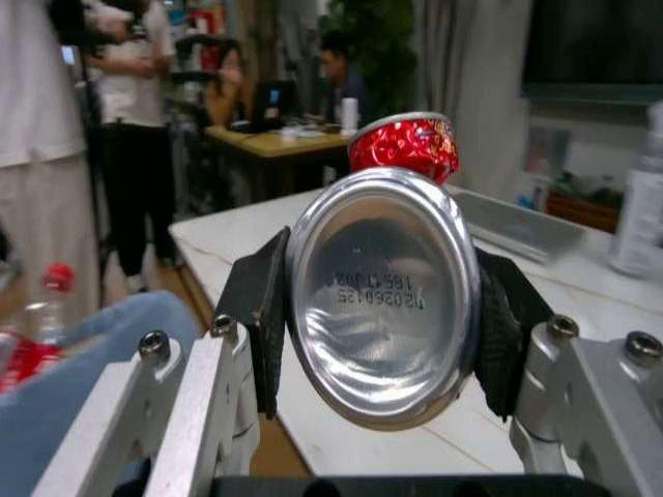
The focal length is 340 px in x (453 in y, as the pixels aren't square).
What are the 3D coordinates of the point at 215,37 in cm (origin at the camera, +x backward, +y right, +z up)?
(-289.5, -97.7, 138.7)

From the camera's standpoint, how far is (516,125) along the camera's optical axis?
2.45 metres

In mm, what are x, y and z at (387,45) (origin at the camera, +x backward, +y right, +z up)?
(-2717, 482, 1255)

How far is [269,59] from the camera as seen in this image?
12.895 ft

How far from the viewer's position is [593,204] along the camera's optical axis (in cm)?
183.3

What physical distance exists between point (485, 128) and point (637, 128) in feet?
3.04

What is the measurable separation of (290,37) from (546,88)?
2.73 meters

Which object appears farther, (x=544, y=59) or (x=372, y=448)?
(x=544, y=59)

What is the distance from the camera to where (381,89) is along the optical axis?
2851 mm

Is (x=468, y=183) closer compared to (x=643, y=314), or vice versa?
(x=643, y=314)

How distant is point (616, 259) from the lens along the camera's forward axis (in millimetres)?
581

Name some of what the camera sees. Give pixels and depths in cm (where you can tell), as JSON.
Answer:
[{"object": "crushed red can", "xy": [406, 145], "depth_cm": 14.3}, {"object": "silver can", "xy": [384, 309]}]

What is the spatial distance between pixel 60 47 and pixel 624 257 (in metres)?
1.50

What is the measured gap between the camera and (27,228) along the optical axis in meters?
1.06

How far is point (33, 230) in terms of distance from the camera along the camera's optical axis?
1066 mm

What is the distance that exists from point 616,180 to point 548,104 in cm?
55.0

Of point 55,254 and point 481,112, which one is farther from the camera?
point 481,112

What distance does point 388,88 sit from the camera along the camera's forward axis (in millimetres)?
2916
